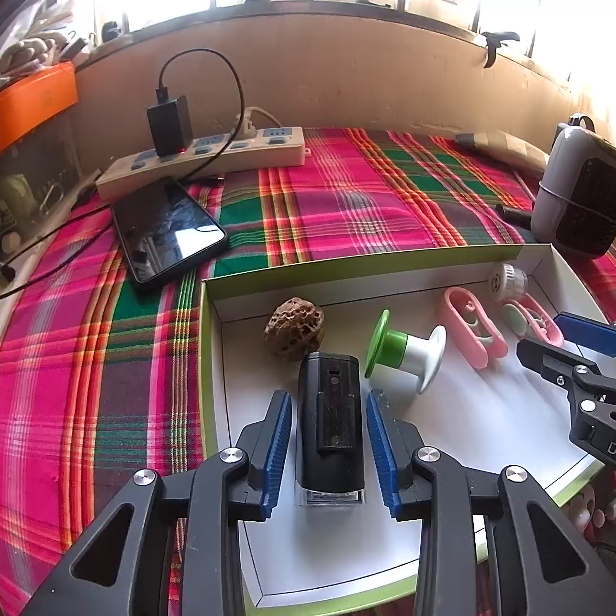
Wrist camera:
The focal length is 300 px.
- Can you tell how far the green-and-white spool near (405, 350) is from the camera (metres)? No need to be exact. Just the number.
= 0.13
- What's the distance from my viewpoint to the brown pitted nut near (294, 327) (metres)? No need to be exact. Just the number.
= 0.13
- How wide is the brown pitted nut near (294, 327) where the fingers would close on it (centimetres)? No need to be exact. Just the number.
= 3
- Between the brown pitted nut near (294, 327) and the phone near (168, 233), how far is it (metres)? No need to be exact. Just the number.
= 0.15
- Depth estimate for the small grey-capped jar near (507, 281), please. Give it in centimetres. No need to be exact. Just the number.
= 16
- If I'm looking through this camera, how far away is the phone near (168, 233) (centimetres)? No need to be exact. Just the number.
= 20
